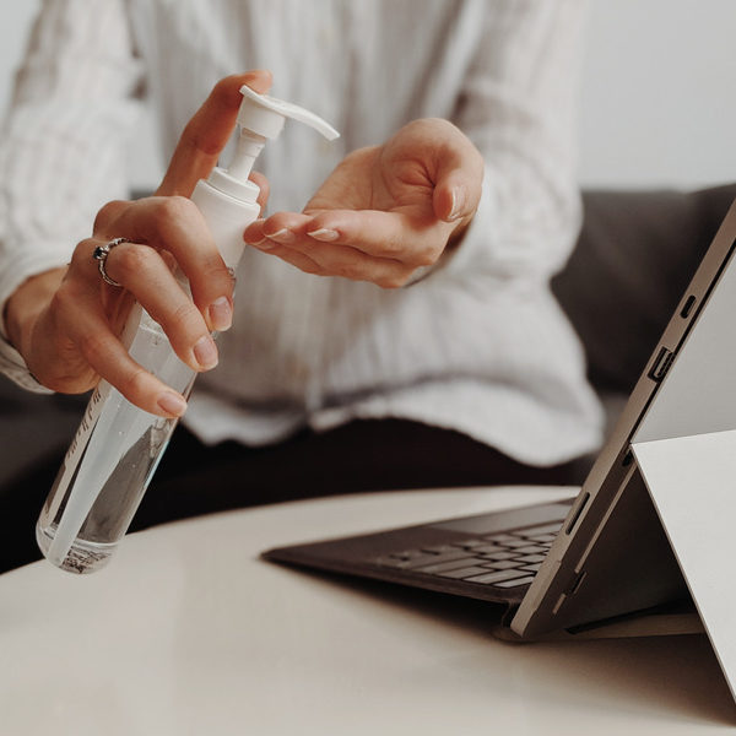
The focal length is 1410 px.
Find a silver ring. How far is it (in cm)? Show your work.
Location: (103, 255)
Opposite edges: (104, 281), (111, 241)
Size in the image = sqrt((111 - 104)**2 + (281 - 241)**2) = 41 px
True size ~ 1.7 cm
Depth = focal length * true size / size in the image = 1410 * 1.7 / 41 = 58.5 cm
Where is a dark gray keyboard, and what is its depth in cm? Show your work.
Location: (483, 556)
Opposite edges: (373, 561), (547, 551)
Size in the image = sqrt((547 - 373)**2 + (561 - 551)**2) = 174 px
True size ~ 8.0 cm
Depth = focal length * true size / size in the image = 1410 * 8.0 / 174 = 64.8 cm
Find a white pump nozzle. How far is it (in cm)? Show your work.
Location: (255, 136)
Opposite edges: (216, 188), (291, 103)
Size in the image = sqrt((291 - 216)**2 + (188 - 103)**2) = 113 px
True size ~ 4.4 cm
Depth = focal length * true size / size in the image = 1410 * 4.4 / 113 = 54.9 cm
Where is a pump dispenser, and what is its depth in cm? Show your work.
Location: (124, 425)
Opposite edges: (61, 568), (279, 101)
Size in the image = sqrt((279 - 61)**2 + (568 - 101)**2) = 515 px
True size ~ 21.7 cm
Depth = focal length * true size / size in the image = 1410 * 21.7 / 515 = 59.4 cm
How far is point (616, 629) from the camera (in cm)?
58.4
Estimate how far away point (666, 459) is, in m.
0.536
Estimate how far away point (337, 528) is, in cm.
77.8
